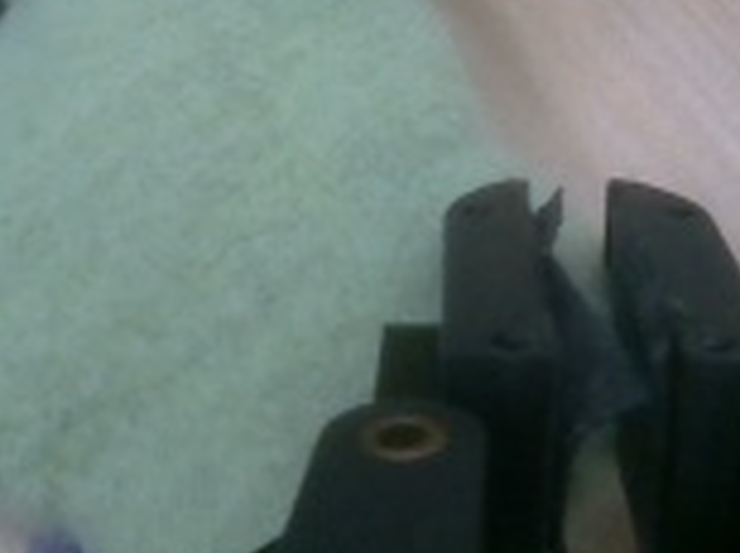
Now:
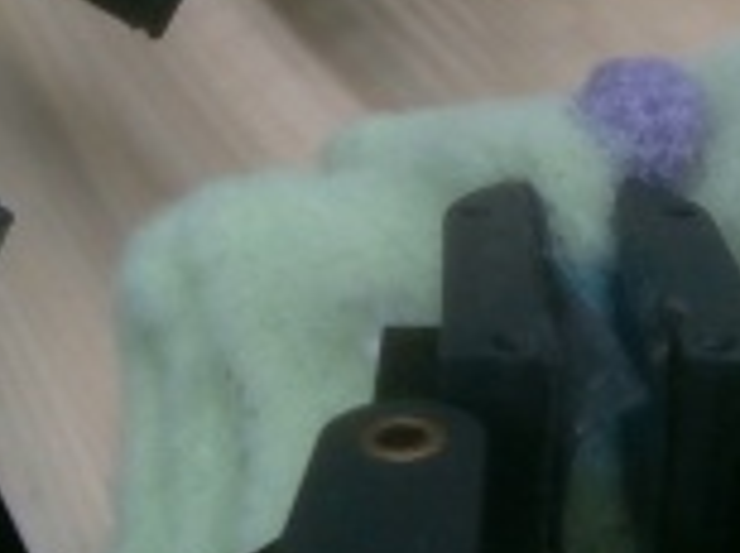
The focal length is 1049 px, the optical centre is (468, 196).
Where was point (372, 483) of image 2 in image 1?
on the gripper
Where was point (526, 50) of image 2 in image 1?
out of view
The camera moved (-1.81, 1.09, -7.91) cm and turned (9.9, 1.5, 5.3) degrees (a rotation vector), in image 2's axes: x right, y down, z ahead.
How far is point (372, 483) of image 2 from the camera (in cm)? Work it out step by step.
Same point in image 1: it moves with the camera, so can't triangulate
Depth ≈ 6.3 cm
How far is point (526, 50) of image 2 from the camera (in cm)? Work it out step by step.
Same point in image 1: out of view, so can't triangulate
Depth ≈ 23.2 cm
